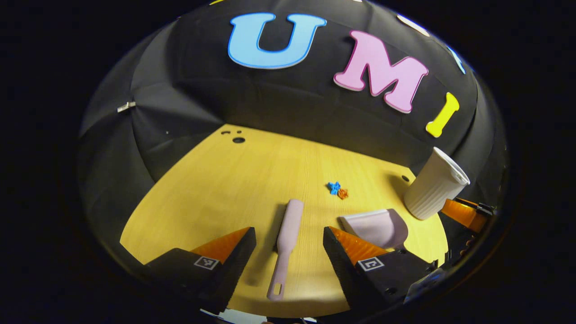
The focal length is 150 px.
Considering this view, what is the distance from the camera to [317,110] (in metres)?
0.518

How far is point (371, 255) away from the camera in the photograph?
7.5 centimetres

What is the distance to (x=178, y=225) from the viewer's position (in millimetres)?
220

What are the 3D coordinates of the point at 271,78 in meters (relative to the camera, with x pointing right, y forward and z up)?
(-0.059, 0.426, 0.349)

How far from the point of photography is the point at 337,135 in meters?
0.593

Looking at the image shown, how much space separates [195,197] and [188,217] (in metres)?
0.063

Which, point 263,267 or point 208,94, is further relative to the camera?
point 208,94

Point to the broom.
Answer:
(286, 243)

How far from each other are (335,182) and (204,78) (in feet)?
2.223

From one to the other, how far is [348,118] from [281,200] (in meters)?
0.442

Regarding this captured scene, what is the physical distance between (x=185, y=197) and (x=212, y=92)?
1.579ft

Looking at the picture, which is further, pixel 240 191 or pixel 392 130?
pixel 392 130

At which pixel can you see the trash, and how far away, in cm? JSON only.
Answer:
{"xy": [336, 187], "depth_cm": 40.5}

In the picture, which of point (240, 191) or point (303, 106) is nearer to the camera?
point (240, 191)

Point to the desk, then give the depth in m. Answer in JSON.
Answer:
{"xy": [216, 188], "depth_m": 0.332}

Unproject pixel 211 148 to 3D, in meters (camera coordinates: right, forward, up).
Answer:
(-0.278, 0.470, 0.070)

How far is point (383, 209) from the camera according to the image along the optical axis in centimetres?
35.8

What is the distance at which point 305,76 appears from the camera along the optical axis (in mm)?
406

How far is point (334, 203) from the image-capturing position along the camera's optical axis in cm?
36.5

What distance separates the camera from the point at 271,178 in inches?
15.91
